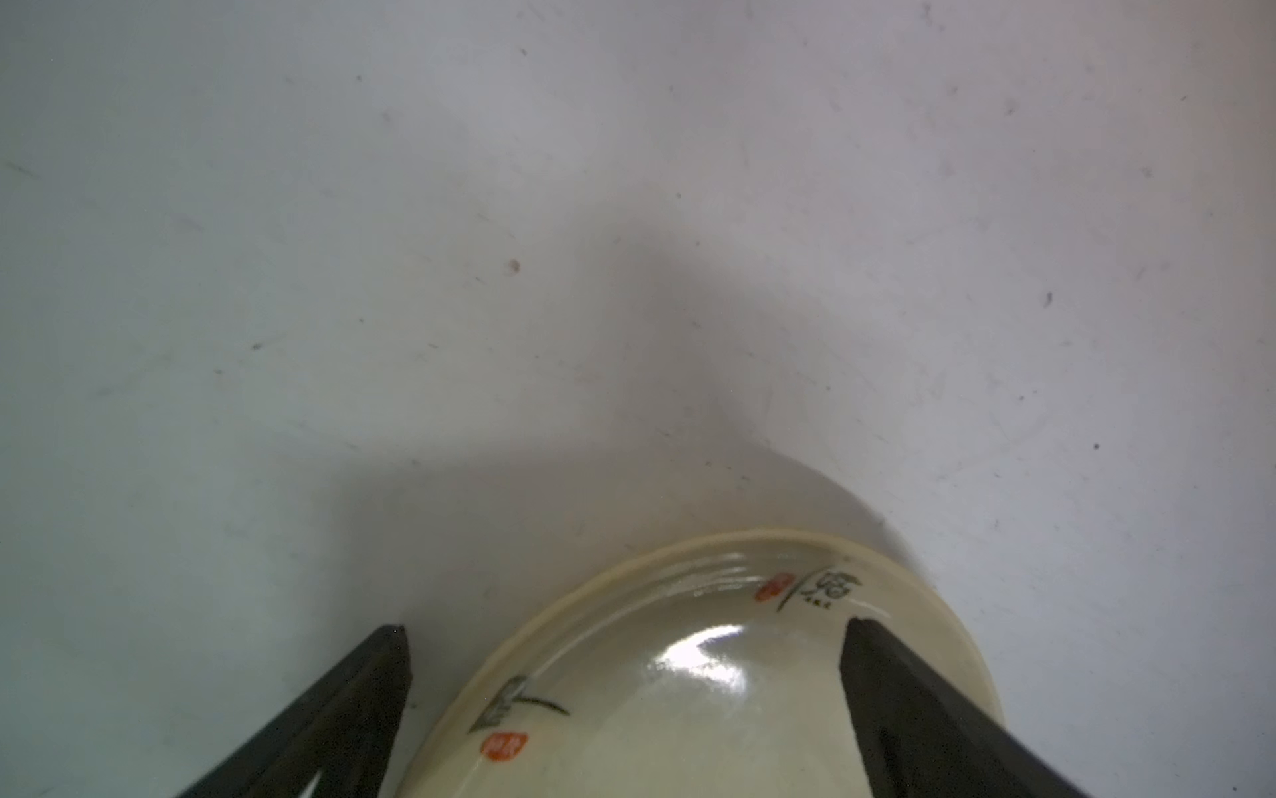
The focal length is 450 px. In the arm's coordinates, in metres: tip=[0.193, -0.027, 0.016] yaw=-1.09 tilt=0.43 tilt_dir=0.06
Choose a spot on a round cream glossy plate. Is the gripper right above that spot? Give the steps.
Round cream glossy plate: at (670, 683)
Where the gripper would land: (618, 627)
Offset right in the picture ≈ 0.013 m
Offset up in the picture ≈ -0.015 m
Picture right, in the arm's axes = (cos(yaw), sin(yaw)) = (cos(-1.09), sin(-1.09)) = (0.462, -0.887)
Picture up, in the arm's axes = (-sin(yaw), cos(yaw)) = (0.887, 0.462)
Move = offset right * picture right + offset up * picture up = 0.013 * (0.462, -0.887) + (-0.015) * (0.887, 0.462) = (-0.007, -0.018) m
Target = tip + move = (0.193, -0.027) + (-0.007, -0.018) = (0.186, -0.045) m
Distance to move = sqrt((-0.007)^2 + (-0.018)^2) = 0.019 m
Lined up (within 0.02 m)? 0.019 < 0.02, so yes
